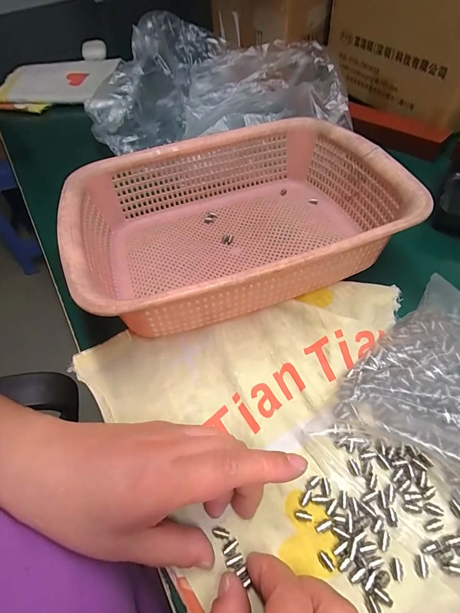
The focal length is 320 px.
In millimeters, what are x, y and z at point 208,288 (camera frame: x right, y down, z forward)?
(-15, -12, 213)

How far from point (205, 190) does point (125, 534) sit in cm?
34.1

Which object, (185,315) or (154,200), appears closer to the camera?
(185,315)

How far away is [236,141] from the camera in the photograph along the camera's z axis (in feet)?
1.195

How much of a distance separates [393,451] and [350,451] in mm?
27

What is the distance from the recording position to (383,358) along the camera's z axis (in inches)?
9.80

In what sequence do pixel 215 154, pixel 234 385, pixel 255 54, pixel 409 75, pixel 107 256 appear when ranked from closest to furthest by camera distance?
1. pixel 234 385
2. pixel 107 256
3. pixel 215 154
4. pixel 409 75
5. pixel 255 54

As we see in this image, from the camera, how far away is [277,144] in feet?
1.249

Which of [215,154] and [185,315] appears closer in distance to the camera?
[185,315]

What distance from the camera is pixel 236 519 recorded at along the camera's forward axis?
0.667 ft

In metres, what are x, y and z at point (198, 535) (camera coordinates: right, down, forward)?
(-0.018, 0.134, 0.188)

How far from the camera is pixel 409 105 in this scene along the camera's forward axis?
1.487 feet

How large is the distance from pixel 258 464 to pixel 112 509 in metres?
0.074

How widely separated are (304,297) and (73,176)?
0.846 feet

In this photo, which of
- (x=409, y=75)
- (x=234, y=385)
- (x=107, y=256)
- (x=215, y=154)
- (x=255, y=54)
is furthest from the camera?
(x=255, y=54)

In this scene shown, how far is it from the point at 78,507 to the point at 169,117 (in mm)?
564

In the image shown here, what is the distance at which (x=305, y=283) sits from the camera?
270 millimetres

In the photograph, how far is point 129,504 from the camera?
15.5 centimetres

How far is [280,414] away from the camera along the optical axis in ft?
0.788

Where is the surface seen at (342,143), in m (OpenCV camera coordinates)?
(0.118, -0.171, 0.339)

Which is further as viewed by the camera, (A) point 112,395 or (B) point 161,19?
(B) point 161,19

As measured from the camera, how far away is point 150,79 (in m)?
0.495

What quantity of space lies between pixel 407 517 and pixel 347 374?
0.311ft
